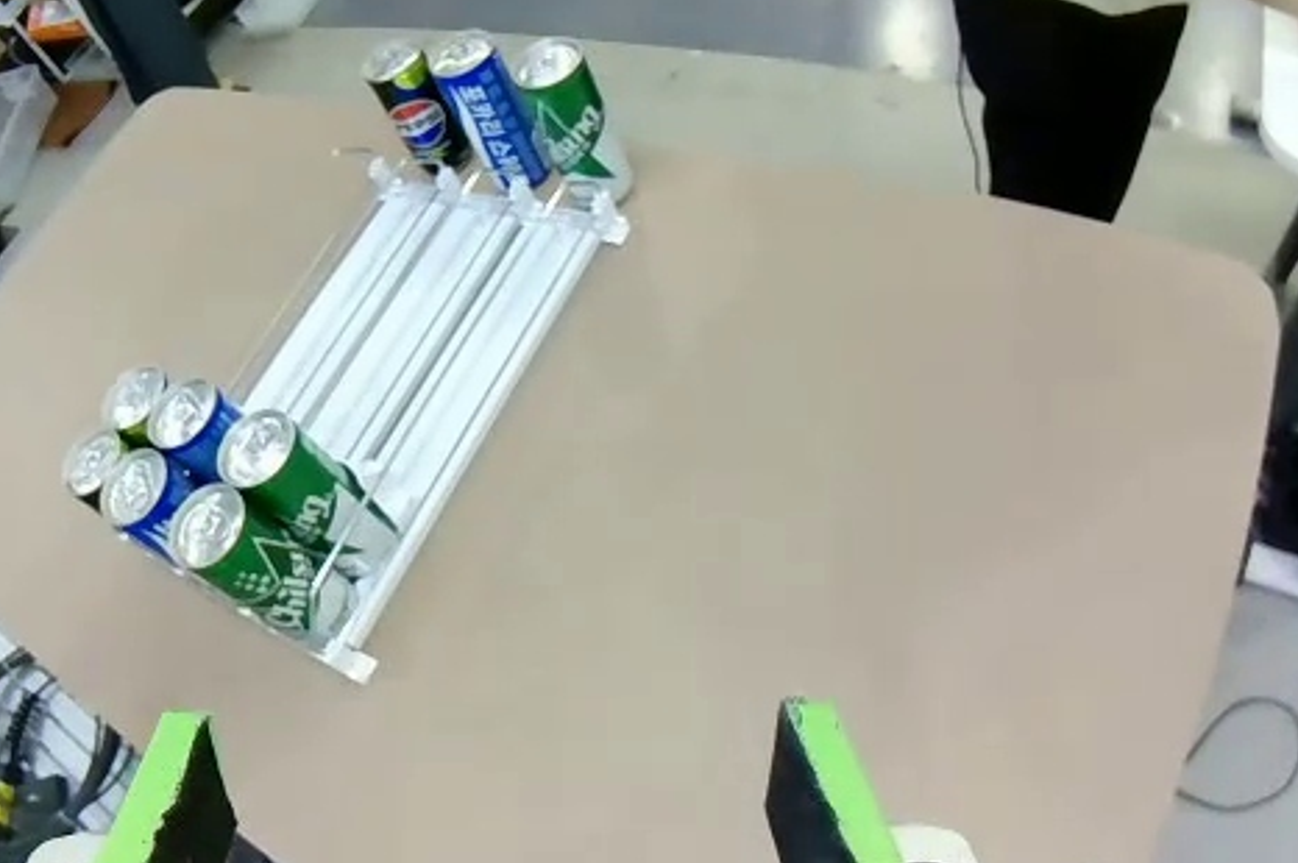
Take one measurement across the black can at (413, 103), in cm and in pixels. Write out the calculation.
Real size ≈ 11.5 cm
Edge pixels: (383, 45), (446, 166)
Size in pixels = √((446 − 383)² + (166 − 45)²) = 136 px
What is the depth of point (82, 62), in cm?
323.9
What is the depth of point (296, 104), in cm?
101.5
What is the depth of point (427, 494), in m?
0.676
